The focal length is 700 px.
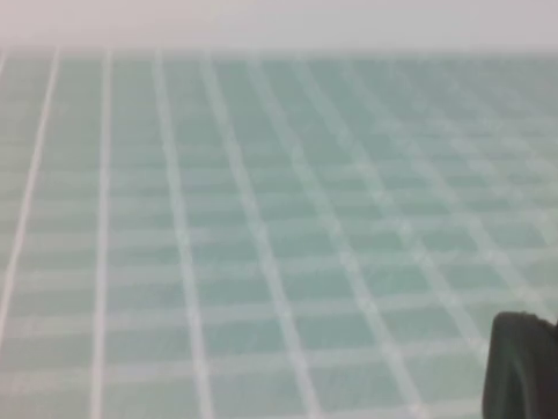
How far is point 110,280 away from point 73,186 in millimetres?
103

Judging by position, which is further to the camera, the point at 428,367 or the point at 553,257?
the point at 553,257

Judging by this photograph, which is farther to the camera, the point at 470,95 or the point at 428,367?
the point at 470,95

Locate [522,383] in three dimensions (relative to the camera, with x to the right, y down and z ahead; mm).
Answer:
(29, 21, 84)

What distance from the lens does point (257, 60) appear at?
628mm

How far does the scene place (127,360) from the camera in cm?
30.7

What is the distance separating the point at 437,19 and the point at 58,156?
0.375 meters

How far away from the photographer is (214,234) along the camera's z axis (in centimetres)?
39.4

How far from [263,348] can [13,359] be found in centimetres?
10.9

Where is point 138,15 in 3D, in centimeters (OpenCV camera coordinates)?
(-12.1, -16.7, 60.7)

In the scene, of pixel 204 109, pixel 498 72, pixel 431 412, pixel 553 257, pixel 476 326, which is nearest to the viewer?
pixel 431 412

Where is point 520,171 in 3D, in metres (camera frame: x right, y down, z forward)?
(0.159, -0.025, 0.464)

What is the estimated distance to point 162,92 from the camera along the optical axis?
0.562 m

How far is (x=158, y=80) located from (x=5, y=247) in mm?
245

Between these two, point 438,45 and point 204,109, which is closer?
point 204,109

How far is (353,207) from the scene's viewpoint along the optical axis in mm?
421

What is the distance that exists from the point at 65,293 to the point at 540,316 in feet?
0.760

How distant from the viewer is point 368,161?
47.3 centimetres

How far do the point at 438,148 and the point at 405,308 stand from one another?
18.0 cm

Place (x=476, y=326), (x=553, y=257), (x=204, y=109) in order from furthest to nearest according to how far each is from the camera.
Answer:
(x=204, y=109) > (x=553, y=257) > (x=476, y=326)

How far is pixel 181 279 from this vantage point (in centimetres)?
35.8

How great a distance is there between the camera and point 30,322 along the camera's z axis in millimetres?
326

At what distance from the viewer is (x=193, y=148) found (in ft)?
1.584
